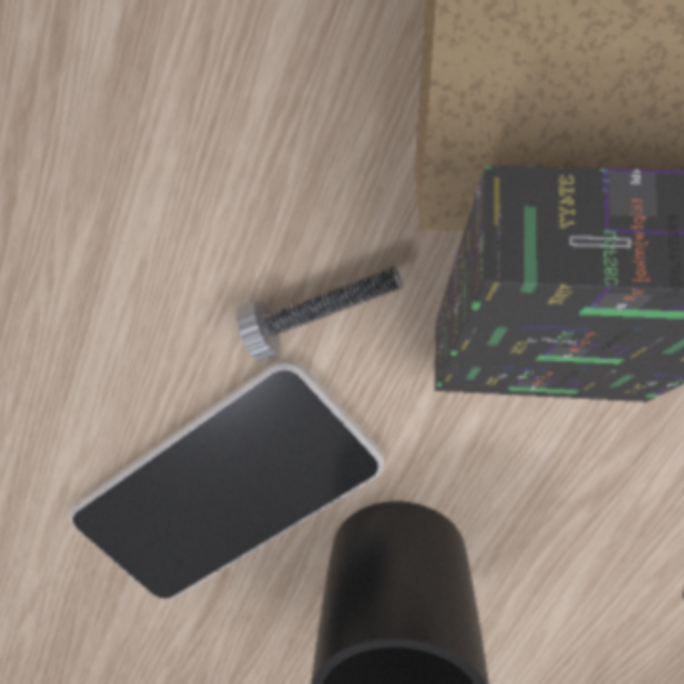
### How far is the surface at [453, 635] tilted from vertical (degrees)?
1

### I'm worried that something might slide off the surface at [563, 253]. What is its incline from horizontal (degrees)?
42

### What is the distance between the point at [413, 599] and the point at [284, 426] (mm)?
90

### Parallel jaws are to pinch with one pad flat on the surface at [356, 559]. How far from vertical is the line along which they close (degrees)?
87

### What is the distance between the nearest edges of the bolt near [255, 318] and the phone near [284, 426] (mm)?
9

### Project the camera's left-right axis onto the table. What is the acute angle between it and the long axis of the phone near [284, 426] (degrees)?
39

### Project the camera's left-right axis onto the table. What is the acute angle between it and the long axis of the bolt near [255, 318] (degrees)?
24

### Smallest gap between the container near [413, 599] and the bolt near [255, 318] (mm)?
96

